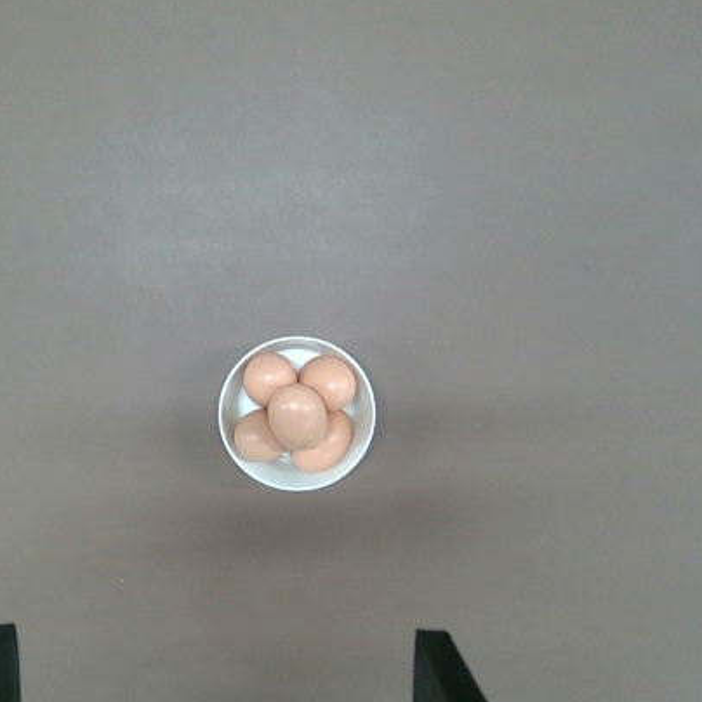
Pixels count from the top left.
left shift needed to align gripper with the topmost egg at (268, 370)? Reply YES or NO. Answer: NO.
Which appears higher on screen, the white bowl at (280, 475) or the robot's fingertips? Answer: In the image, the white bowl at (280, 475) appears higher than the robot's fingertips.
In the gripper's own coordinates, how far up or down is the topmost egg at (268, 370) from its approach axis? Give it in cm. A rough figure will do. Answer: Move the gripper 4 centimeters up.
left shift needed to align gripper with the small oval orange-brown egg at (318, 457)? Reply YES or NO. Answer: NO.
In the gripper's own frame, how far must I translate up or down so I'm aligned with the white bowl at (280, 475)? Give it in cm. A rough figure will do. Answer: The gripper should go 4 centimeters down.
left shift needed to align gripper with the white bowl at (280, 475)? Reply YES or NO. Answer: NO.
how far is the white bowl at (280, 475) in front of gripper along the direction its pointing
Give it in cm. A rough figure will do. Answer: I'd say 36 centimeters.
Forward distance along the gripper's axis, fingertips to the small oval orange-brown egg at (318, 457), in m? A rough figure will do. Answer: Looks like 0.35 meters.
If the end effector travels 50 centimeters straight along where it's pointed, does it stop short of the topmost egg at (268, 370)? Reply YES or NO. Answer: NO.
